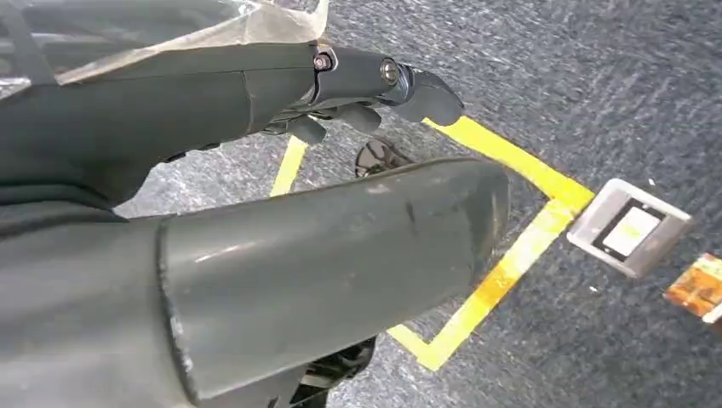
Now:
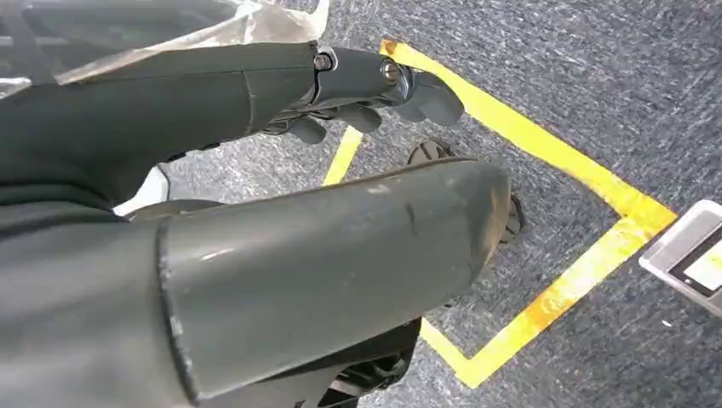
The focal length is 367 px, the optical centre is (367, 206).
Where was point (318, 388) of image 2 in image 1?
[290, 384]
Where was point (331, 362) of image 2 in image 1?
hidden
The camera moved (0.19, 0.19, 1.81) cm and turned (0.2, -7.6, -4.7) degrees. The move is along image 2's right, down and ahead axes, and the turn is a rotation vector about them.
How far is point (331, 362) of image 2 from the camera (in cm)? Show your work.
In image 1: hidden, so can't triangulate
Estimated depth ≈ 23.4 cm
